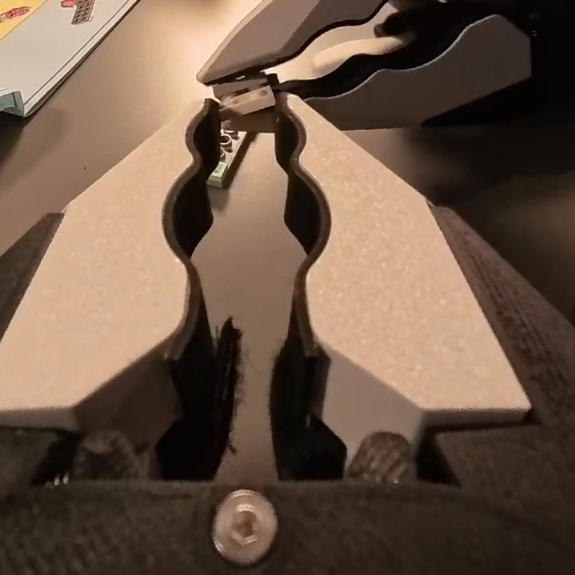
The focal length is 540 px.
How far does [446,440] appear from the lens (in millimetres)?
69

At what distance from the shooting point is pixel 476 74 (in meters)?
0.16

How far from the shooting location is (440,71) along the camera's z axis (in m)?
0.16

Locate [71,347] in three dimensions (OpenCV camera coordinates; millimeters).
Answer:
(-28, 7, 73)

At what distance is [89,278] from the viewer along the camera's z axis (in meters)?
0.08

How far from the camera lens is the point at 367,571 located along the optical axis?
5.5 centimetres

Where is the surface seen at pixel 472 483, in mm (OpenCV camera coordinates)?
(19, 19, 65)

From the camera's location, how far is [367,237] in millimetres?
91

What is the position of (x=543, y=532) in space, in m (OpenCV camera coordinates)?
(0.023, 0.021, 0.059)

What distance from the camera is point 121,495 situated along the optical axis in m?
0.06

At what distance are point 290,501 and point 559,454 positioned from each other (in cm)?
3.1

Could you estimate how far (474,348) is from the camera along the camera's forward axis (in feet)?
0.25

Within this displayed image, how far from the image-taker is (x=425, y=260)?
0.09 m
